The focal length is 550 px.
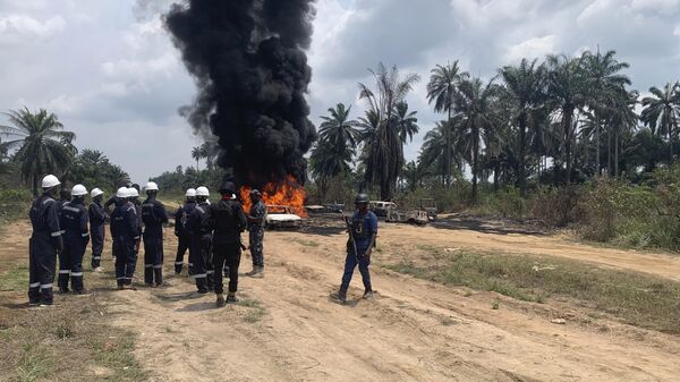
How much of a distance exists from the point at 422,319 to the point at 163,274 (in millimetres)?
5837

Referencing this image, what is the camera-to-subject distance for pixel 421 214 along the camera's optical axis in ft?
93.9

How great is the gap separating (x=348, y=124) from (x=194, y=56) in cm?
2613

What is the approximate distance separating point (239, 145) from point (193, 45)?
6.16 metres

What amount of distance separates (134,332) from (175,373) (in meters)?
1.60

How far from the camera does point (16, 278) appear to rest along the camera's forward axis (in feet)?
33.2

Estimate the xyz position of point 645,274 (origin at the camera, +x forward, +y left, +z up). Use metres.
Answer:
(10.71, -5.92, -1.62)

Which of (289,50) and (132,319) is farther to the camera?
(289,50)

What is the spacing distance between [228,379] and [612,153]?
6125 cm

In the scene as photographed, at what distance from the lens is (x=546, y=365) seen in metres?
5.45

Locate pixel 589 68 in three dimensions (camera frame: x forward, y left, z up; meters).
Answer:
(46.00, -20.80, 10.19)

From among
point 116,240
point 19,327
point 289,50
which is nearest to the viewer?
point 19,327

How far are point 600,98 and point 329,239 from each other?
1370 inches

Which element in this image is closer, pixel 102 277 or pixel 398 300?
pixel 398 300

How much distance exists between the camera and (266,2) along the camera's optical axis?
3222 cm

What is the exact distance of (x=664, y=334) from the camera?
682 centimetres

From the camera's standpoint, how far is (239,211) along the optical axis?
8008mm

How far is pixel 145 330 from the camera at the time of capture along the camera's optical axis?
6402 millimetres

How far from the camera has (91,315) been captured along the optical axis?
7.02 meters

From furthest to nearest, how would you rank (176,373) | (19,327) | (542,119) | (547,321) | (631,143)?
(631,143)
(542,119)
(547,321)
(19,327)
(176,373)

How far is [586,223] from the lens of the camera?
23.8 metres

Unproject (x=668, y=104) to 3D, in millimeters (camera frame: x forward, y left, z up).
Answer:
(56031, -33256, 8730)

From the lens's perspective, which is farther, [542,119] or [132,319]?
[542,119]
